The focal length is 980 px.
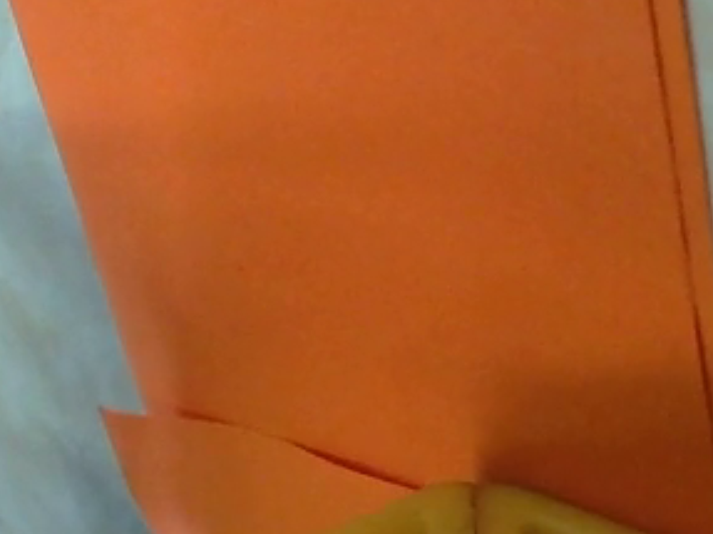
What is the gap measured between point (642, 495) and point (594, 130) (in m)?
0.031

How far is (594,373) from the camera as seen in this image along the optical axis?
0.077m

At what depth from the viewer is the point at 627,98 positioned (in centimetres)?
6.4

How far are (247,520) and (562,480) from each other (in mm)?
64

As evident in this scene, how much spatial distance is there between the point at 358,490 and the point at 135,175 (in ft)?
0.159

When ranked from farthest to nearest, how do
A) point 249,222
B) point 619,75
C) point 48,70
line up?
point 48,70, point 249,222, point 619,75

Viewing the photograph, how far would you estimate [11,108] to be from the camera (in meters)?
0.157

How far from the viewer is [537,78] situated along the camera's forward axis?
7.0 cm

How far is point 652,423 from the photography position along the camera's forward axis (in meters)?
0.074

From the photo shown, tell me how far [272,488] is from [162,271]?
0.031 meters

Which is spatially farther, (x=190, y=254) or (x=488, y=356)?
(x=190, y=254)

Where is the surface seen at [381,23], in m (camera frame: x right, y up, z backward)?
(0.002, 0.020, -0.080)

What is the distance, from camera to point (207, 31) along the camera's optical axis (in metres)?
0.102

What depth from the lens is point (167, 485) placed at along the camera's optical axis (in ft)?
0.510

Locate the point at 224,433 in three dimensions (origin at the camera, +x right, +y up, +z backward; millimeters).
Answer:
(-17, -21, -133)

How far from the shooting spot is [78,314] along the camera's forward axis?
0.167 metres

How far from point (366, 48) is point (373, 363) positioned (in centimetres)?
3.3

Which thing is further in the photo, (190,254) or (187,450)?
(187,450)

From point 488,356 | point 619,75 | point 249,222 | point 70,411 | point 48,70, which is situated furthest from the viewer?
point 70,411

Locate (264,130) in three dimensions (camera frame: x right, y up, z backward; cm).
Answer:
(-0.9, 1.4, -10.0)

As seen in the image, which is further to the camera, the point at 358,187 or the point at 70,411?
the point at 70,411

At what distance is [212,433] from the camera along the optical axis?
137 millimetres
